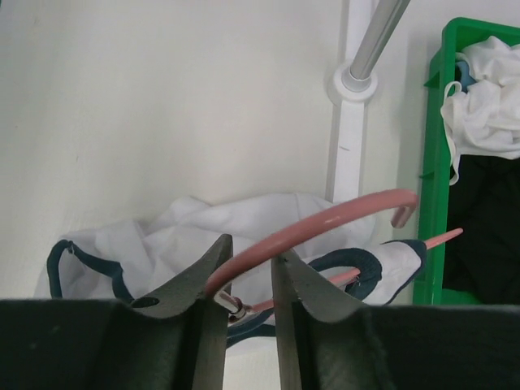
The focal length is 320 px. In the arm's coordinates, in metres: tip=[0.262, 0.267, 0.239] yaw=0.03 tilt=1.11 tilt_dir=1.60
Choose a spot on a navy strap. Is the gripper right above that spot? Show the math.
Navy strap: at (110, 268)
Spot straight below the gripper: (250, 261)
Offset right in the image ≈ -0.143 m
Offset up in the image ≈ -0.011 m
Image right, in the arm's axes = (cos(yaw), sin(yaw)) = (cos(0.03), sin(0.03)) = (1.000, 0.030)
Image up, in the arm's axes = (-sin(yaw), cos(yaw)) = (-0.030, 1.000)
Move = offset right · image right + offset up · image up = -0.143 · (1.000, 0.030) + (-0.011) · (-0.030, 1.000) = (-0.143, -0.015) m
Goal = tip + move = (0.262, 0.267) + (-0.143, -0.015) = (0.119, 0.252) m
Length of the move = √((-0.143)² + (-0.015)²) = 0.144 m
Lined up (within 0.02 m)? 0.144 ≥ 0.02, so no
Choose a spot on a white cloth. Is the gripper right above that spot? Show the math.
White cloth: at (154, 252)
Spot straight below the gripper: (250, 261)
Offset right in the image ≈ -0.094 m
Offset up in the image ≈ 0.005 m
Image right, in the arm's axes = (cos(yaw), sin(yaw)) = (cos(0.03), sin(0.03)) = (1.000, 0.030)
Image up, in the arm's axes = (-sin(yaw), cos(yaw)) = (-0.030, 1.000)
Move = offset right · image right + offset up · image up = -0.094 · (1.000, 0.030) + 0.005 · (-0.030, 1.000) = (-0.094, 0.002) m
Goal = tip + move = (0.262, 0.267) + (-0.094, 0.002) = (0.168, 0.269) m
Length of the move = √((-0.094)² + 0.002²) = 0.094 m
Lined up (within 0.02 m)? 0.094 ≥ 0.02, so no
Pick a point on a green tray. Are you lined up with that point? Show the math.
Green tray: at (461, 32)
Spot straight below the gripper: (250, 261)
Offset right in the image ≈ 0.246 m
Offset up in the image ≈ 0.267 m
Image right, in the arm's axes = (cos(yaw), sin(yaw)) = (cos(0.03), sin(0.03)) = (1.000, 0.030)
Image up, in the arm's axes = (-sin(yaw), cos(yaw)) = (-0.030, 1.000)
Move = offset right · image right + offset up · image up = 0.246 · (1.000, 0.030) + 0.267 · (-0.030, 1.000) = (0.238, 0.274) m
Goal = tip + move = (0.262, 0.267) + (0.238, 0.274) = (0.500, 0.541) m
Length of the move = √(0.238² + 0.274²) = 0.363 m
Lined up (within 0.02 m)? 0.363 ≥ 0.02, so no
